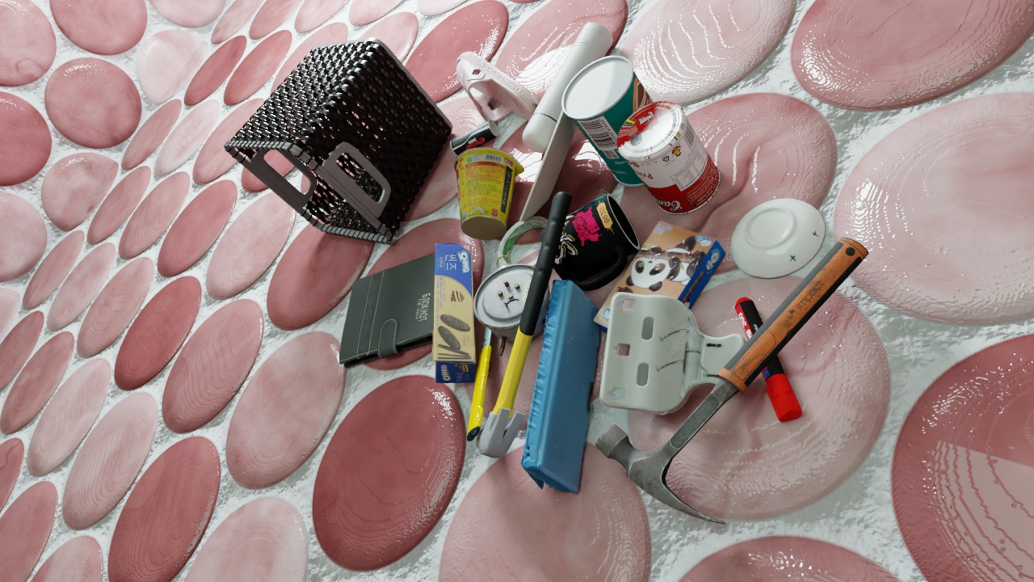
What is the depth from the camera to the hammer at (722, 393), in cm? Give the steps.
Edge pixels: (846, 238), (695, 517)
Real size across the line of sight ≈ 30.5 cm
Size in pixels = √((846 − 695)² + (517 − 238)²) = 317 px
Focal length ≈ 740 px
Distance = focal length × real size / size in pixels = 740 × 30.5 / 317 = 71.2 cm
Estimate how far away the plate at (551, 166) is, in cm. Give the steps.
Edge pixels: (564, 114), (523, 220)
Real size across the line of sight ≈ 15.8 cm
Size in pixels = √((564 − 523)² + (220 − 114)²) = 114 px
Distance = focal length × real size / size in pixels = 740 × 15.8 / 114 = 102.6 cm
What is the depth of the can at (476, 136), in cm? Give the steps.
Edge pixels: (452, 149), (496, 126)
Real size across the line of sight ≈ 8.5 cm
Size in pixels = √((496 − 452)² + (149 − 126)²) = 50 px
Distance = focal length × real size / size in pixels = 740 × 8.5 / 50 = 125.8 cm
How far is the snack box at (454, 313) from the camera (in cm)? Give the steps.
Edge pixels: (455, 244), (454, 382)
Real size across the line of sight ≈ 19.2 cm
Size in pixels = √((455 − 454)² + (382 − 244)²) = 138 px
Distance = focal length × real size / size in pixels = 740 × 19.2 / 138 = 103.0 cm
